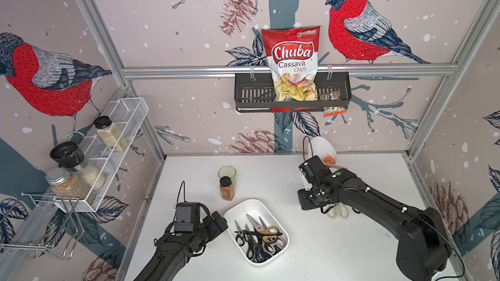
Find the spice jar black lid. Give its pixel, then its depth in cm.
(109, 132), 74.4 cm
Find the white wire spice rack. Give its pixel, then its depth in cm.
(104, 152), 80.6 cm
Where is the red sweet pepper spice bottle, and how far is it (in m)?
(227, 188), 1.017 m
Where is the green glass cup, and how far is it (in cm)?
(225, 171), 109.7 cm
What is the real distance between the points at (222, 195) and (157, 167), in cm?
42.1
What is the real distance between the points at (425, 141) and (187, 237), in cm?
109.2
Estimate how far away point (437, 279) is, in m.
0.541
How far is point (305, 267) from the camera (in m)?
0.890
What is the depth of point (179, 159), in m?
1.242
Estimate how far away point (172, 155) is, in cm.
125.9
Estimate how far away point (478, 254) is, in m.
0.904
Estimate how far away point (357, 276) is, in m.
0.872
